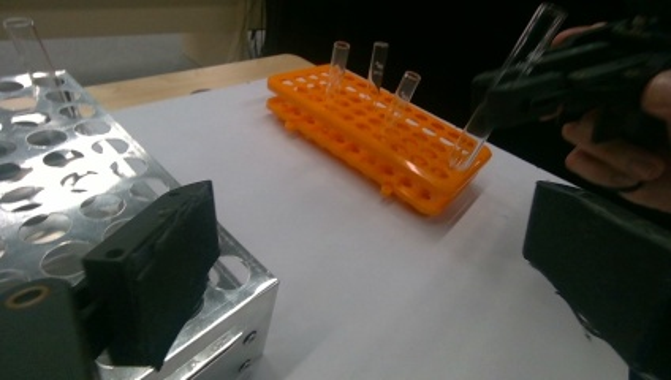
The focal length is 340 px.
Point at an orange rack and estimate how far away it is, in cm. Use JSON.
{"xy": [398, 146], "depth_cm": 33.7}
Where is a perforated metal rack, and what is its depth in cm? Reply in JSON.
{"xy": [83, 178], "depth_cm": 17.9}
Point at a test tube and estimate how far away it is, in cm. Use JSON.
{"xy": [534, 40], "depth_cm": 17.6}
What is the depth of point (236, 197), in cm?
30.0
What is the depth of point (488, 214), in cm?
36.4
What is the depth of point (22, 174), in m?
0.171
